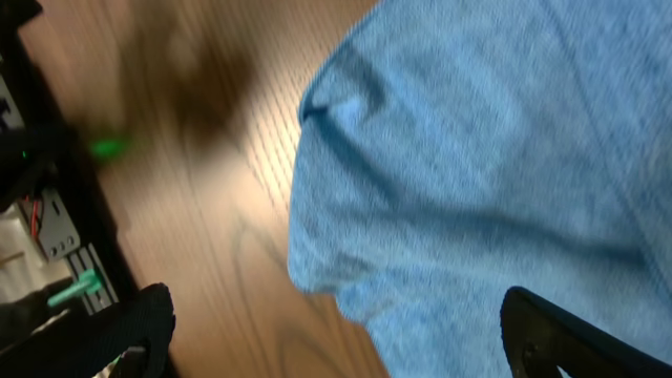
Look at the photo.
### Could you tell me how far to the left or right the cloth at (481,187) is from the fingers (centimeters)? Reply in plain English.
Measured sideways from the fingers, the position of the cloth at (481,187) is 8.8 centimeters right.

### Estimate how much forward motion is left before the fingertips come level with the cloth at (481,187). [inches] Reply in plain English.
Looking down the gripper's axis, the fingertips are behind the cloth at (481,187) by 4.4 inches.

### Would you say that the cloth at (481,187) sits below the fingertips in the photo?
No.

